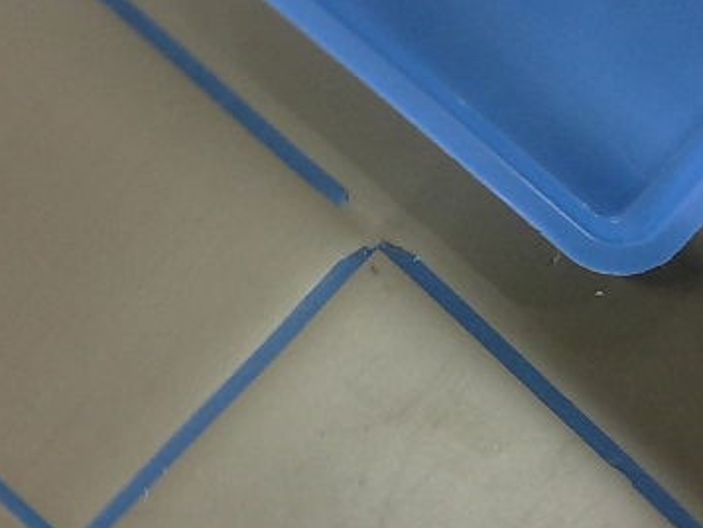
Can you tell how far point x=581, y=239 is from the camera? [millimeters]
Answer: 388 millimeters.
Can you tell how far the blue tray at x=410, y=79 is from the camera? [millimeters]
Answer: 388 millimeters.
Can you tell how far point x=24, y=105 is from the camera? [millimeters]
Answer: 458 millimeters.
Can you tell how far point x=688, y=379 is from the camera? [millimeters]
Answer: 430 millimeters.
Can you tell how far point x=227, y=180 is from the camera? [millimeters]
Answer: 448 millimeters.
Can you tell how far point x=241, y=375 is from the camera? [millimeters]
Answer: 461 millimeters.
